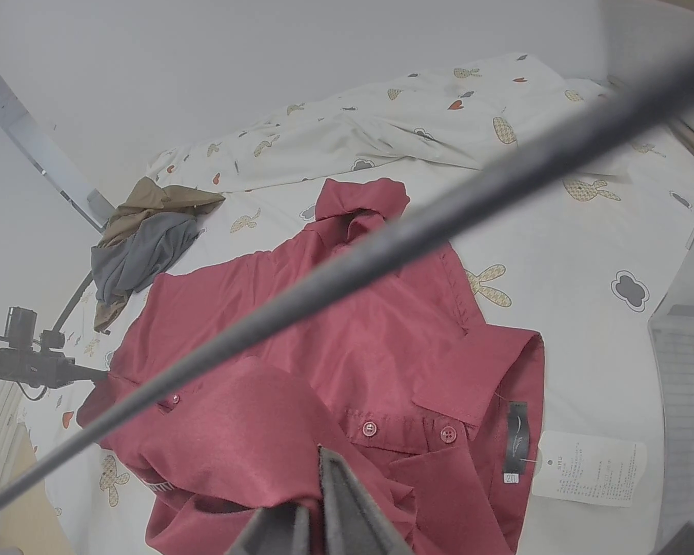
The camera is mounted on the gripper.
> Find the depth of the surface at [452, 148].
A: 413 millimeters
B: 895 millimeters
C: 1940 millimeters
A: 413 millimeters
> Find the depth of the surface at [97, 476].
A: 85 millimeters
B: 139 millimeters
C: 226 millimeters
C: 226 millimeters
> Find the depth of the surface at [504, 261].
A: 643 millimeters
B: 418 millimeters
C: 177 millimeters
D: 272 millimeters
D: 272 millimeters
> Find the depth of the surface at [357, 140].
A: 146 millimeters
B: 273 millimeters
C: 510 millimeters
C: 510 millimeters
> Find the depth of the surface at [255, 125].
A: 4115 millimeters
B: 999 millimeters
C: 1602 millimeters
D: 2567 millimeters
B: 999 millimeters
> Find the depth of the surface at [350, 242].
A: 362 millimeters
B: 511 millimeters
A: 362 millimeters
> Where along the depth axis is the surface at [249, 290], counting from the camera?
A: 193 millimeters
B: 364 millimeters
B: 364 millimeters
